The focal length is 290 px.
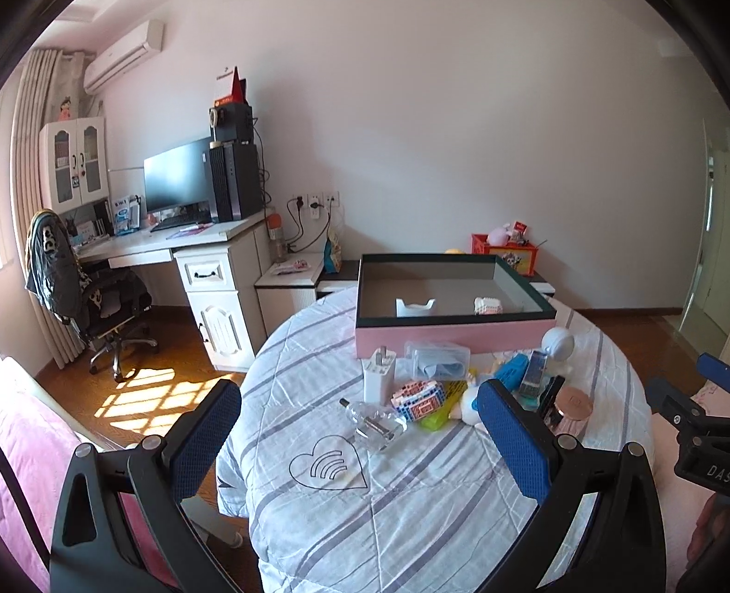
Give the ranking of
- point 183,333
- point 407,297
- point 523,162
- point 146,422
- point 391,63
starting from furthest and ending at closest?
point 183,333 > point 523,162 > point 391,63 > point 146,422 > point 407,297

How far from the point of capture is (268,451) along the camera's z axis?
22.8 centimetres

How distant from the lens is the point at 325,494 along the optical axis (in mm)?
190

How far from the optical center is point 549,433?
0.220ft

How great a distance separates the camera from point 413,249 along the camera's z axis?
5.097 feet

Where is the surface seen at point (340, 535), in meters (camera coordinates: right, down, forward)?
(-0.017, 0.179, 0.157)

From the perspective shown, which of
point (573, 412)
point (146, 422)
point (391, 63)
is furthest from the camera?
point (391, 63)

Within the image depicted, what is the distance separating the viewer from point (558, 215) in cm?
138.8

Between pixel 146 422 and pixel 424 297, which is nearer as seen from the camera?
pixel 424 297

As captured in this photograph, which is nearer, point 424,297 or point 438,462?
point 438,462

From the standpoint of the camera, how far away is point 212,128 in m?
1.02

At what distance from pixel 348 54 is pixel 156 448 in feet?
5.51

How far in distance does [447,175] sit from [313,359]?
1.34 m

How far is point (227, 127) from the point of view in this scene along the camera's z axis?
1045 millimetres

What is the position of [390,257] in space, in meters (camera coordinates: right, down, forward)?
(0.049, -0.074, 0.542)

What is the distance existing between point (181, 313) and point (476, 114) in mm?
2373

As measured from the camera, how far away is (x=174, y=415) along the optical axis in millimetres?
1044

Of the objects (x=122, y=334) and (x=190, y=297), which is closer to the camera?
(x=190, y=297)

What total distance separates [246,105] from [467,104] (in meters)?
1.13

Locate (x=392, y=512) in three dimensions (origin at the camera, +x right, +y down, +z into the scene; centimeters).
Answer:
(2.3, 16.7, 17.4)

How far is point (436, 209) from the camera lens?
1.45 meters

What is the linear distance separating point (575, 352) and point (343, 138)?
1393mm

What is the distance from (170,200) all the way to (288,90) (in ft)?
3.01
